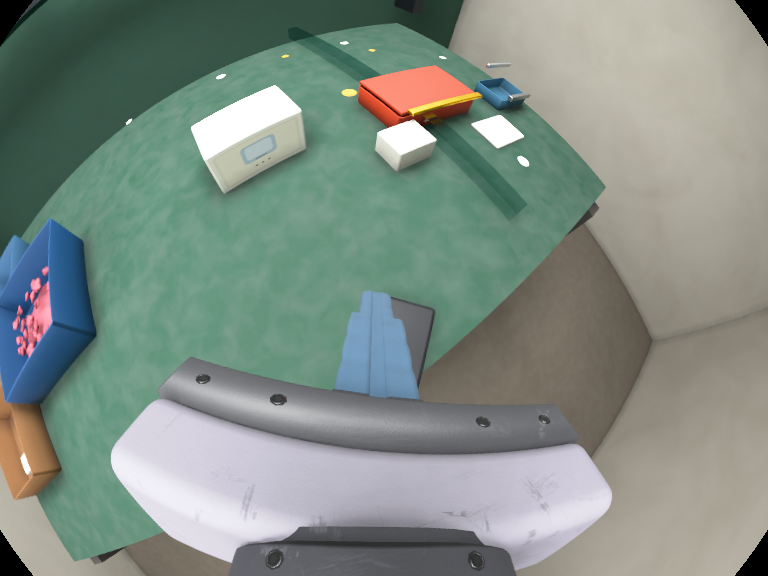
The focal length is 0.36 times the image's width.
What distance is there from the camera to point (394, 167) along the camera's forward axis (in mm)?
466

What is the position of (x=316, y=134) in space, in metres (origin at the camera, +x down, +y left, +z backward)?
(-0.311, 0.137, -0.482)

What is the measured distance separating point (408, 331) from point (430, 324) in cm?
3.4

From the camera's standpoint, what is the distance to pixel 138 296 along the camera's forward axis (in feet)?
1.13

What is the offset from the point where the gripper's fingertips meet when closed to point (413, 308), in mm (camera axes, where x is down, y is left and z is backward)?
(15, -49, -179)

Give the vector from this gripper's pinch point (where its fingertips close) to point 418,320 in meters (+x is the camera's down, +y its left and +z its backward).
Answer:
(0.032, -0.056, -0.175)

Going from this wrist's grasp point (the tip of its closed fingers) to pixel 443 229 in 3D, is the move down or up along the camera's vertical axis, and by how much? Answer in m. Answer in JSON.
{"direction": "up", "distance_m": 0.113}

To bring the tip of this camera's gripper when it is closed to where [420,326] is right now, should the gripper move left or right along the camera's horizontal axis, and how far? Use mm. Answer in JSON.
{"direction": "right", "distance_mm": 59}

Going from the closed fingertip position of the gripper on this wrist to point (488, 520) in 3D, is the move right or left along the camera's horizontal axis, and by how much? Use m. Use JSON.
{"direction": "right", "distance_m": 0.029}

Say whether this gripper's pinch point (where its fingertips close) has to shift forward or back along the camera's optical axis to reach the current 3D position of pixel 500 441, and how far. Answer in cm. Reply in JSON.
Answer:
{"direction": "back", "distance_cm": 14.5}

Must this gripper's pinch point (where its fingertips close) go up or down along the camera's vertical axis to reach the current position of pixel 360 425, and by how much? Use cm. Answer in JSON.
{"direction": "down", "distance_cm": 2.1}

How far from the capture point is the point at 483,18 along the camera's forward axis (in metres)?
1.05

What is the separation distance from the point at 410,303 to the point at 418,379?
10.8 centimetres

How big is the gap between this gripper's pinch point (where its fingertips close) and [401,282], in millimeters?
207

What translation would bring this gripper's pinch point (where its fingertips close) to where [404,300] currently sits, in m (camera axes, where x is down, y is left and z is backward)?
(0.004, -0.037, -0.185)

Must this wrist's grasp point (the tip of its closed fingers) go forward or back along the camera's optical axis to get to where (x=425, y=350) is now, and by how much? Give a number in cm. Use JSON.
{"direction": "forward", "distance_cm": 16.5}

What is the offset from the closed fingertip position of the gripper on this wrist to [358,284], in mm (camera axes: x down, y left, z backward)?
(-19, 30, -194)

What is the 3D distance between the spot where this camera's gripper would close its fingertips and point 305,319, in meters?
0.20

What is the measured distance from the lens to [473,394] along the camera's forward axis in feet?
3.58

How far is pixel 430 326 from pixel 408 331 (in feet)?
0.11
